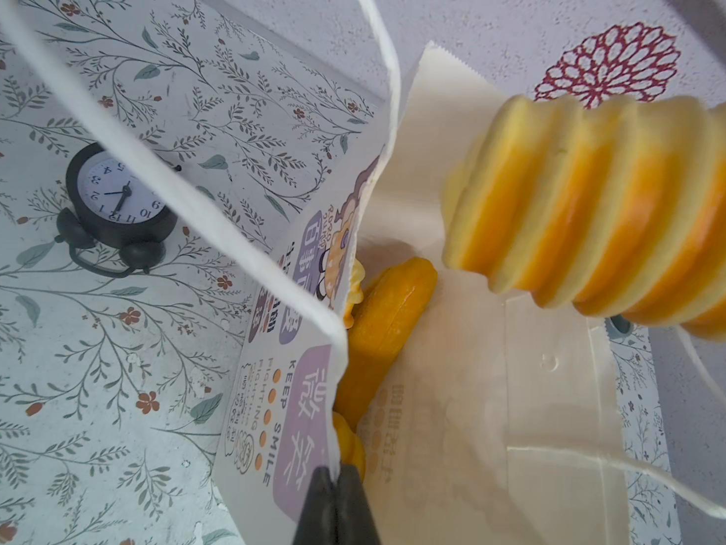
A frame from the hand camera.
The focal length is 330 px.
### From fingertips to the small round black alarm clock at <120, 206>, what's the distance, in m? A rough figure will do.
0.31

